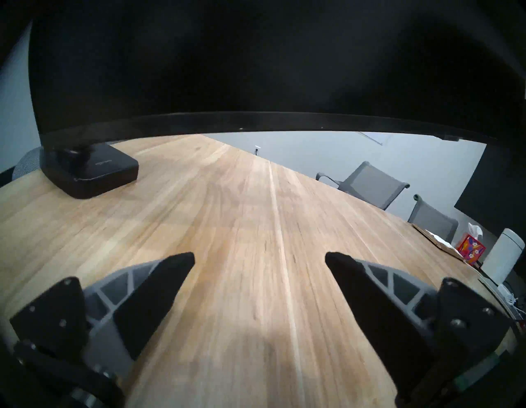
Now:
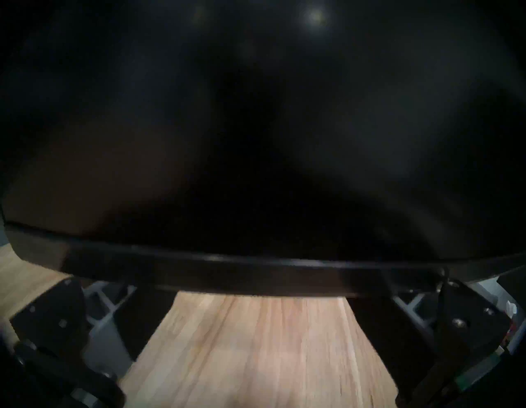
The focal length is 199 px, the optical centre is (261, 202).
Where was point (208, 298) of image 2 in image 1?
[160, 198]
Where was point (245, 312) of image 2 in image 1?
[190, 205]
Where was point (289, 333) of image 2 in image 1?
[225, 217]
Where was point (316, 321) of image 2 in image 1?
[250, 213]
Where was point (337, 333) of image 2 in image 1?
[267, 220]
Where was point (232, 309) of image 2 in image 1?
[179, 204]
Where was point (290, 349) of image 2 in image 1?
[225, 224]
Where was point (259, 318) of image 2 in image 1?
[201, 209]
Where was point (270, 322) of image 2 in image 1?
[210, 211]
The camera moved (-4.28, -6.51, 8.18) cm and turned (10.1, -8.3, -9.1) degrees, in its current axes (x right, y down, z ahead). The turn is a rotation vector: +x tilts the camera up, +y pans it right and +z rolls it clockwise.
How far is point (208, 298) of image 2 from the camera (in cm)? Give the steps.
In image 1: (160, 198)
Lens distortion: small
Corrected for the turn = (160, 198) rotated by (-10.1, 8.3, 9.1) degrees = (193, 219)
Shift in y = 219 - 298 = -79 px
Pixels from centre = 219 - 202 = 17 px
Depth = (focal length * move down - pixels from centre * move ahead) / shift = (199 * (-6.51) - 17 * 8.18) / (-79) = (-1295.49 - 139.06) / (-79) = -1434.55 / (-79) = 18.2 cm
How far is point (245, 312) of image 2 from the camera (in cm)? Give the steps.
In image 1: (190, 205)
Lens distortion: small
Corrected for the turn = (190, 205) rotated by (-10.1, 8.3, 9.1) degrees = (218, 231)
Shift in y = 231 - 312 = -81 px
Pixels from centre = 231 - 202 = 29 px
Depth = (focal length * move down - pixels from centre * move ahead) / shift = (199 * (-6.51) - 29 * 8.18) / (-81) = (-1295.49 - 237.22) / (-81) = -1532.71 / (-81) = 18.9 cm
